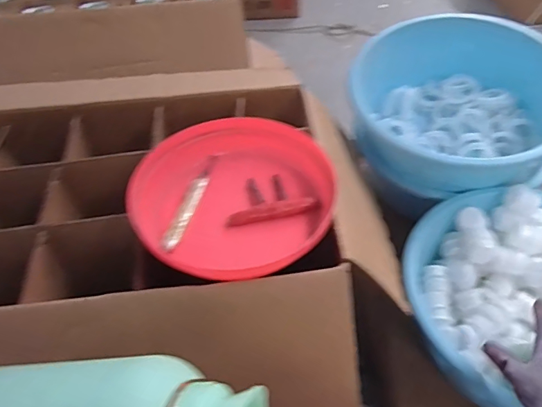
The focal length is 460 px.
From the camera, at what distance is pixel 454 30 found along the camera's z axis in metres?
0.83

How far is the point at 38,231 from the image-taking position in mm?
579

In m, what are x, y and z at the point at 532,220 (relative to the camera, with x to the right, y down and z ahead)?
(0.396, 0.025, 0.678)

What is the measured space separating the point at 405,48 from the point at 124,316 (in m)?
0.67

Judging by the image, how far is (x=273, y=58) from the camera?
5.174 ft

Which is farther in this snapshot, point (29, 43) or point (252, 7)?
point (252, 7)

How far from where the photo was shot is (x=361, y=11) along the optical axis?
2074 mm

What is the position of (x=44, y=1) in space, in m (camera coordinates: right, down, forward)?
(-0.490, -0.438, 1.053)

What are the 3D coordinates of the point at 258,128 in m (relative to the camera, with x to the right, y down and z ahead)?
(-0.016, -0.098, 0.613)

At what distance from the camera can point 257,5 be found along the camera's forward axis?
1.73m

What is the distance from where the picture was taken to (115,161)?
685 mm

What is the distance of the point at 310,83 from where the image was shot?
176.2 centimetres

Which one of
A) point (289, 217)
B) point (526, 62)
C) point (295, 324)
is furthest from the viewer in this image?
point (526, 62)

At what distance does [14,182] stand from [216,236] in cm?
32.0

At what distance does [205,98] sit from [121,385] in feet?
1.57

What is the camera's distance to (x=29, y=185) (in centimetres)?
67.8

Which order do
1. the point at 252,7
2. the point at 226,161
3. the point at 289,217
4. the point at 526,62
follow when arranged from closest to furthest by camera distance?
the point at 289,217 < the point at 226,161 < the point at 526,62 < the point at 252,7

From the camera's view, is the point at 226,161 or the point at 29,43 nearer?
the point at 226,161

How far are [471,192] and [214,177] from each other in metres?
0.41

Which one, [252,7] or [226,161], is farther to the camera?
[252,7]

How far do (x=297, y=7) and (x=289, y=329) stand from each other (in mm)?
1809

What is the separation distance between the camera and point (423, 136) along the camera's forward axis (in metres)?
0.83

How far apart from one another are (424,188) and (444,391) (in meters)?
0.30
